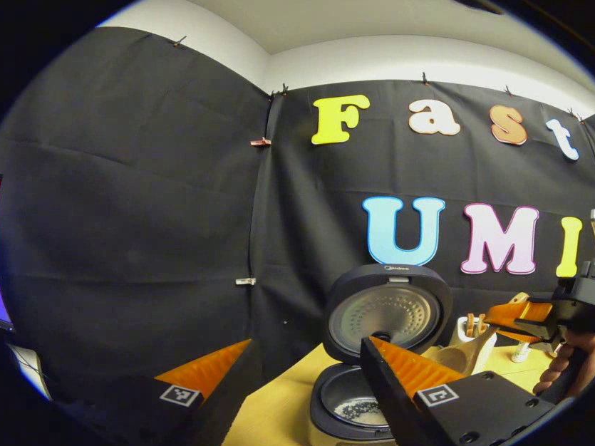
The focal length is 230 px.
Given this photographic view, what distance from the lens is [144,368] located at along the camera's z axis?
488mm

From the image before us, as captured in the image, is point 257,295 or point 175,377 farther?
point 257,295

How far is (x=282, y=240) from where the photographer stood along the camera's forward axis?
106.0 centimetres

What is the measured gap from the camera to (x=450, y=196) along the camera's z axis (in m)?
0.755

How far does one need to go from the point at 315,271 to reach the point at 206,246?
0.476 meters

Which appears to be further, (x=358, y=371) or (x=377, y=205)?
(x=377, y=205)

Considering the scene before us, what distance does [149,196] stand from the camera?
2.050ft

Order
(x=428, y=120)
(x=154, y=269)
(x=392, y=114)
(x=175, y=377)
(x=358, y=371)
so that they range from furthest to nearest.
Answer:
(x=392, y=114) > (x=428, y=120) > (x=154, y=269) > (x=358, y=371) > (x=175, y=377)

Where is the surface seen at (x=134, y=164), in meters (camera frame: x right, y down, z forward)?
(-0.520, -0.219, 0.567)

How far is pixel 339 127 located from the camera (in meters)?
1.000

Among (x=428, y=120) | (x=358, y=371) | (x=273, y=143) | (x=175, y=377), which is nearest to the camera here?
(x=175, y=377)

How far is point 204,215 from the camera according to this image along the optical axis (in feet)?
2.705

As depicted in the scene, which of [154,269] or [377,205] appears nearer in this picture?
[154,269]

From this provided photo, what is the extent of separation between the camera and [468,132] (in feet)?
2.353

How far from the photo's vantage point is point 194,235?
0.780m

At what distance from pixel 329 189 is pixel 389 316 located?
0.725 meters

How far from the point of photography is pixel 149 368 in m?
0.504

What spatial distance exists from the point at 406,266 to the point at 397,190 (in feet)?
2.031

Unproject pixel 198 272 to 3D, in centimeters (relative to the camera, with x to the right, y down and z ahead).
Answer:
(-37.5, 20.6, 78.2)

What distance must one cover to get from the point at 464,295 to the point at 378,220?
51.1 cm

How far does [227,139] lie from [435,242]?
0.996 metres

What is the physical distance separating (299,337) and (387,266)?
86.6 cm

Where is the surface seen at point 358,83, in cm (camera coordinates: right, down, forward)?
(30.9, -86.5, 98.1)
